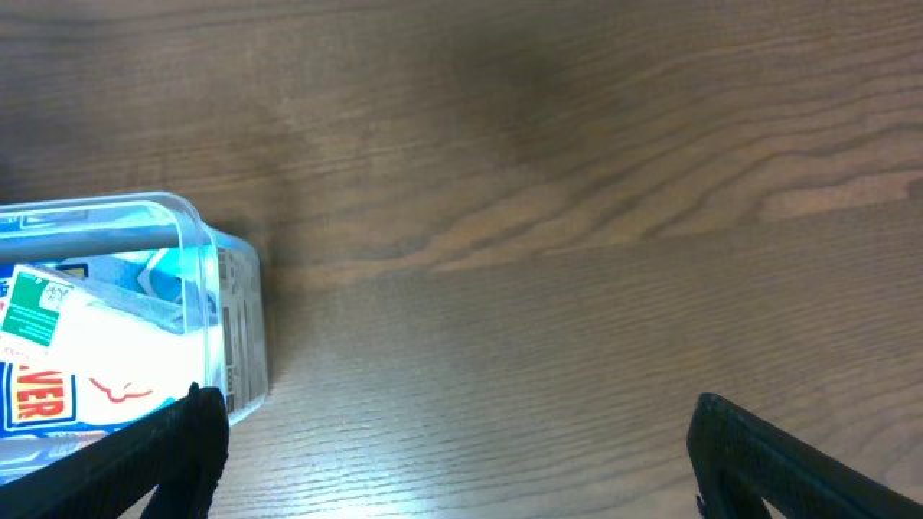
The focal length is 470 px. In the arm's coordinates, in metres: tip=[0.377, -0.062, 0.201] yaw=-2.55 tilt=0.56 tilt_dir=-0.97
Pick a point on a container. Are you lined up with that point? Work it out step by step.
Container: pixel (130, 240)
Going straight down, the gripper lands at: (460, 353)
Error right in the image ~ -0.192 m
Error up in the image ~ 0.065 m
Image right, in the arm's axes = (cos(yaw), sin(yaw)) = (cos(-2.55), sin(-2.55)) = (-0.830, -0.558)
Image up, in the arm's axes = (-sin(yaw), cos(yaw)) = (0.558, -0.830)
Move = error right * image right + error up * image up = -0.192 * (-0.830, -0.558) + 0.065 * (0.558, -0.830) = (0.196, 0.053) m
Goal = tip + move = (0.377, -0.062) + (0.196, 0.053) = (0.573, -0.009) m
Distance to move = sqrt(0.196**2 + 0.053**2) = 0.203 m
Lined up (within 0.02 m)? 0.203 >= 0.02, so no
